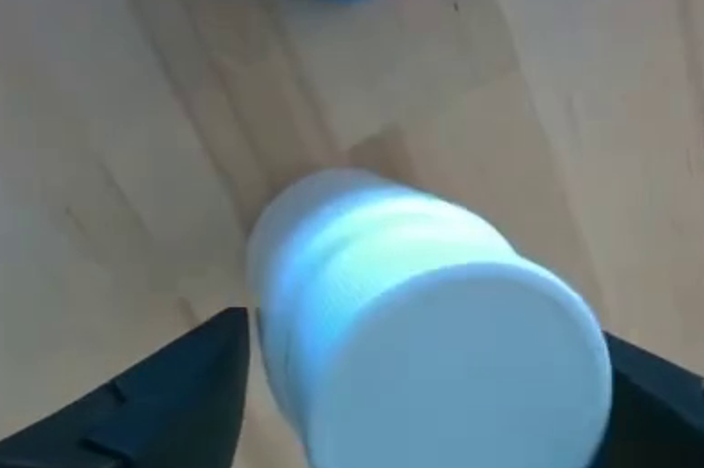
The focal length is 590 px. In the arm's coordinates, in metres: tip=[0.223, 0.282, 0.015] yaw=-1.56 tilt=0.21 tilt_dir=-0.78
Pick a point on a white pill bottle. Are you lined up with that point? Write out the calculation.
White pill bottle: at (397, 315)
Spot straight below the gripper: (406, 341)
Gap right in the image ≈ -0.011 m
Gap up in the image ≈ 0.019 m
Image right, in the arm's axes = (cos(yaw), sin(yaw)) = (cos(-1.56), sin(-1.56)) = (0.011, -1.000)
Image up, in the arm's axes = (-sin(yaw), cos(yaw)) = (1.000, 0.011)
Move = gap right × image right + gap up × image up = -0.011 × (0.011, -1.000) + 0.019 × (1.000, 0.011) = (0.019, 0.011) m
Goal = tip + move = (0.223, 0.282) + (0.019, 0.011) = (0.242, 0.293) m
Length of the move = √(0.019² + 0.011²) = 0.022 m
Lined up (within 0.02 m)? 0.022 ≥ 0.02, so no
